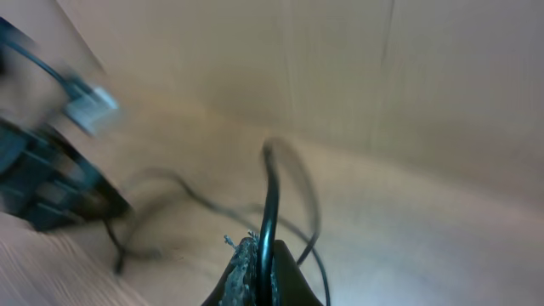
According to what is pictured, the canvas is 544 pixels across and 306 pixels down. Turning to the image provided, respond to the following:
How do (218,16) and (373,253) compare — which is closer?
(373,253)

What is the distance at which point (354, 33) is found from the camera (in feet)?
1.138

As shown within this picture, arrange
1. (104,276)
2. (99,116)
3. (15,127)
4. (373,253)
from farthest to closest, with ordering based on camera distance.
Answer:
(104,276)
(373,253)
(99,116)
(15,127)

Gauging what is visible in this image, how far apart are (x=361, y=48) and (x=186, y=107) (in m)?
0.452

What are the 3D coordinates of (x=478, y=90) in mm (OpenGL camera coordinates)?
(242, 71, -317)

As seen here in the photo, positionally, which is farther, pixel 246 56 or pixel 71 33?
pixel 71 33

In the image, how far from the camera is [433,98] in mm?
353

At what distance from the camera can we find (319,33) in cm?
37.4

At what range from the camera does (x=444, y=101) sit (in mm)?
349

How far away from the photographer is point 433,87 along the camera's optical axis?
0.344 m

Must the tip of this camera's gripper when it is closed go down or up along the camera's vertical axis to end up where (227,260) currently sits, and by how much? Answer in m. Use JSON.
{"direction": "down", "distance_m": 0.128}

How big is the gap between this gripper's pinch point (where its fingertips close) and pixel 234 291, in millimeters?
36

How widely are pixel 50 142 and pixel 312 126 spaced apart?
15.31 inches

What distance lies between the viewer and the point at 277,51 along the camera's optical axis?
43.4 centimetres

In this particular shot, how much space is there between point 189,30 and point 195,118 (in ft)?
0.652

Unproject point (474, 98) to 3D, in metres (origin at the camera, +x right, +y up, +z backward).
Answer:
(0.244, 0.064, -0.326)

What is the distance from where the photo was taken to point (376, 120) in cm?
42.8

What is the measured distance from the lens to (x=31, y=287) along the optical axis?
0.438 metres

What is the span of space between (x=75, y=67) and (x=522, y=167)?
1.080m

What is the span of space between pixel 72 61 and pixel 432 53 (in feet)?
3.127

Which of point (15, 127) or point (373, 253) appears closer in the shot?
point (15, 127)

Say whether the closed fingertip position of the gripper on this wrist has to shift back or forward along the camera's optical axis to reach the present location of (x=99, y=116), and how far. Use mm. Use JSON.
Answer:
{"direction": "forward", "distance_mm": 185}

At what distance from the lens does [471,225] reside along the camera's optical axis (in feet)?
1.250

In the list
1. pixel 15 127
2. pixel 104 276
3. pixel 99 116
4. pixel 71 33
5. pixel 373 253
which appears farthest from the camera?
pixel 71 33

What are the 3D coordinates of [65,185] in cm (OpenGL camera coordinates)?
(-18.2, -3.1, -24.3)

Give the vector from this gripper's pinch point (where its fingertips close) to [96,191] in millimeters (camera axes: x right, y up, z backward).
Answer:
(-163, -3, -164)

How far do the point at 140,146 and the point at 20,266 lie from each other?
287mm
